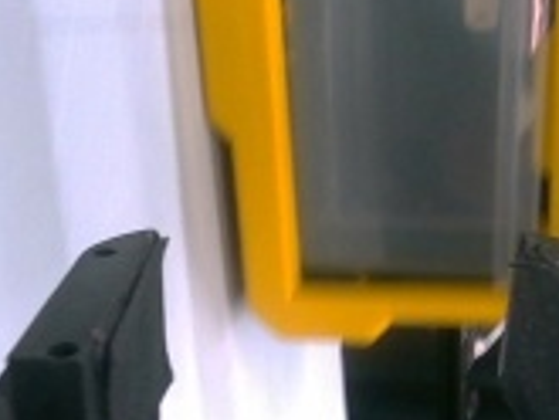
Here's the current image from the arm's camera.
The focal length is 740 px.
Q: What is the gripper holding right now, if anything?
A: It doesn't appear to be holding anything; the fingers are spread apart.
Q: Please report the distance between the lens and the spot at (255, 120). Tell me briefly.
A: The spot at (255, 120) sits about 23.8cm away.
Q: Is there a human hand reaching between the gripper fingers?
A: No, there's no human hand between the fingers.
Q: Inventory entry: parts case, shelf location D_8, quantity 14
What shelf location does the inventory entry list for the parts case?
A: The parts case is listed at shelf location D_8.
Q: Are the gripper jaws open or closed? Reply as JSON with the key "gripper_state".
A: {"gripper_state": "open"}
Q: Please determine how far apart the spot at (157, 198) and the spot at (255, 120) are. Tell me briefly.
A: Close to 4.8cm.
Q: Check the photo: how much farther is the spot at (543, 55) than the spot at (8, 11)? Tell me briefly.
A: Looks like 7.4cm.
